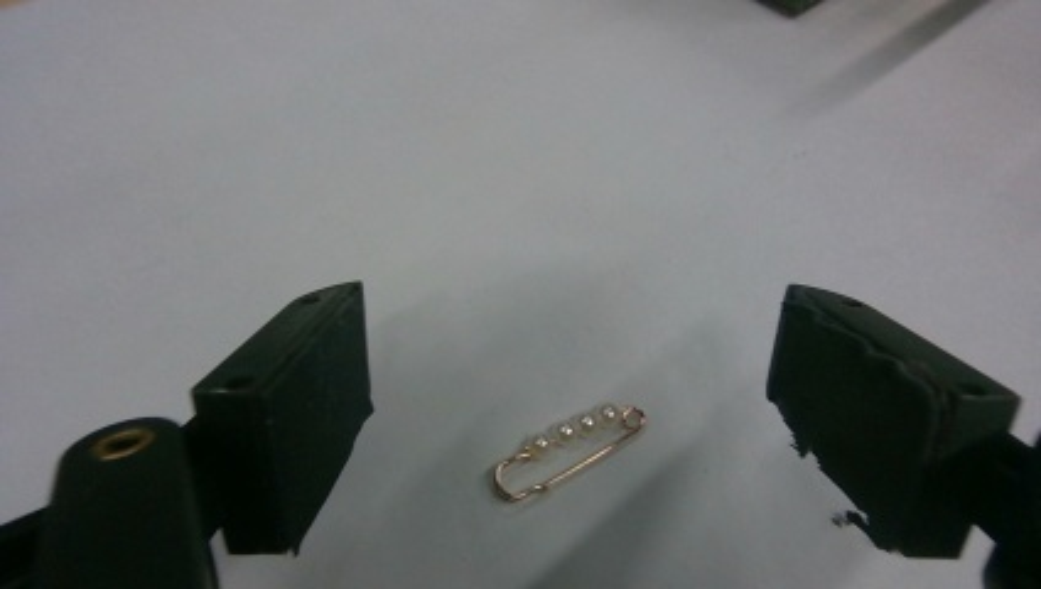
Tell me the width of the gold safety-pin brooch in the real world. About 11 millimetres
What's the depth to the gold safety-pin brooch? About 130 millimetres
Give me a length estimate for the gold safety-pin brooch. About 39 millimetres
